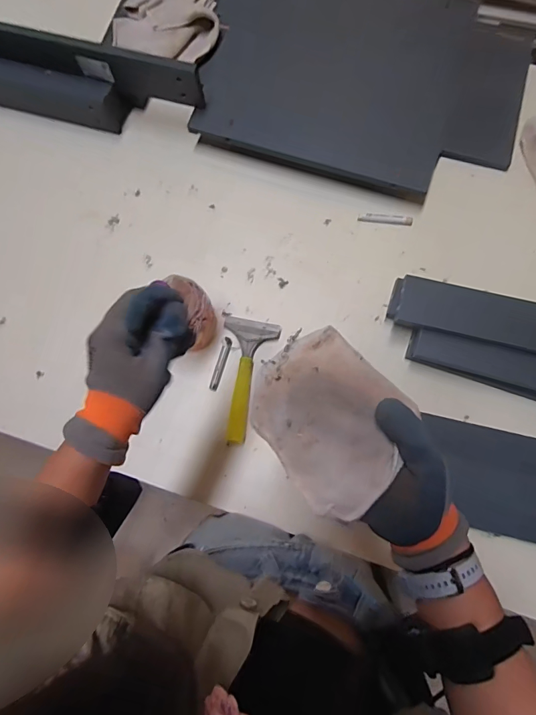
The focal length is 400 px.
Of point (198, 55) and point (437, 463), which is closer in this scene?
point (437, 463)

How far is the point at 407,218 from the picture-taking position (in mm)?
754

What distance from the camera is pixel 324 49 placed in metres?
0.770

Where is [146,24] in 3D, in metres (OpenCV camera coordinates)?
(-0.251, -0.687, 0.833)

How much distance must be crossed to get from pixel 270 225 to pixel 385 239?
0.220m

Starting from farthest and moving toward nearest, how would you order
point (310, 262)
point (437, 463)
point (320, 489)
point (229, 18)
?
point (229, 18)
point (310, 262)
point (320, 489)
point (437, 463)

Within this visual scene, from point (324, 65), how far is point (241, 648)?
0.908 meters

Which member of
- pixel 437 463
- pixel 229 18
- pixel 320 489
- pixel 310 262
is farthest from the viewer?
pixel 229 18

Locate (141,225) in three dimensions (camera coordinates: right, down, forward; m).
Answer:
(-0.243, -0.254, 0.776)

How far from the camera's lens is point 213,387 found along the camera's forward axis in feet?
2.292

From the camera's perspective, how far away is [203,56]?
78.6 cm

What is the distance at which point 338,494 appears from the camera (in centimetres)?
33.5

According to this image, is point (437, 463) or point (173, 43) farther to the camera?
point (173, 43)

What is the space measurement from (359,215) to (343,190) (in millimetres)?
64

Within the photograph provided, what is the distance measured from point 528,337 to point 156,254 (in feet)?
2.158

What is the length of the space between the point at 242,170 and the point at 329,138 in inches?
7.03

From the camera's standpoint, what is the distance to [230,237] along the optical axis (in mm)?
764

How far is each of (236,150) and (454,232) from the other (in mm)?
456

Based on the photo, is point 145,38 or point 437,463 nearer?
point 437,463

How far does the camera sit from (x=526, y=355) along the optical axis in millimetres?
652

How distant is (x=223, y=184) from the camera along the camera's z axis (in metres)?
0.787

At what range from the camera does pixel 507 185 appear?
0.778 m

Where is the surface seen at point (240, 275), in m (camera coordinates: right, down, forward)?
(-0.051, -0.151, 0.745)
